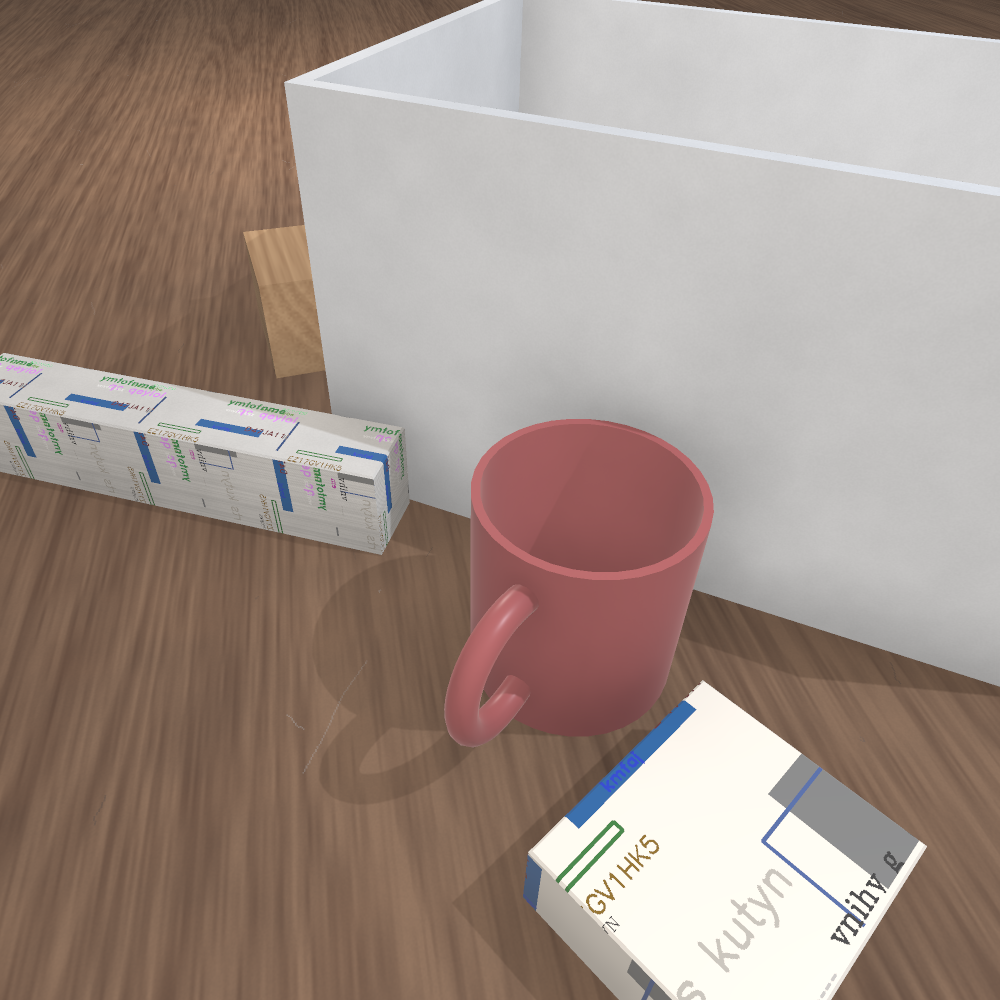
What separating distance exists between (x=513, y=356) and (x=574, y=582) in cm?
10.3

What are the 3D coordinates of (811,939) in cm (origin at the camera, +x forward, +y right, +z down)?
(19.6, 7.8, 11.0)

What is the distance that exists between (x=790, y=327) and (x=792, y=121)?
195 mm

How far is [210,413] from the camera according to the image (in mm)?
332

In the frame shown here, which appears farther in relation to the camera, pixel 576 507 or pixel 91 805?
pixel 576 507

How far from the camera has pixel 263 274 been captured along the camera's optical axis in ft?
1.324

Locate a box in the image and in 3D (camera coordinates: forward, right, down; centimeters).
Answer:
(718, 865), at (20.9, 5.8, 9.7)

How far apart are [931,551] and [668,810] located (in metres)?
0.131

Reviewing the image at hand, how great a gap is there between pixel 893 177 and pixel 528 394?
0.137 meters

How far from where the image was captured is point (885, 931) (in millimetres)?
227

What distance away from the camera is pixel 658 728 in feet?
0.784

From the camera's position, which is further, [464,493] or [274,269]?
[274,269]

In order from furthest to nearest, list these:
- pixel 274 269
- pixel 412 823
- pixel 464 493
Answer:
pixel 274 269 → pixel 464 493 → pixel 412 823

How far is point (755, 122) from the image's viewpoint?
38.3 centimetres

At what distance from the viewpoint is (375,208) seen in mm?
272

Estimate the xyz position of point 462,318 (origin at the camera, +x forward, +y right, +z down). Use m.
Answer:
(0.286, -0.014, -0.066)

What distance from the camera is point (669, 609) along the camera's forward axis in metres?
0.239

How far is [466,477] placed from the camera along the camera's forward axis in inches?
13.25
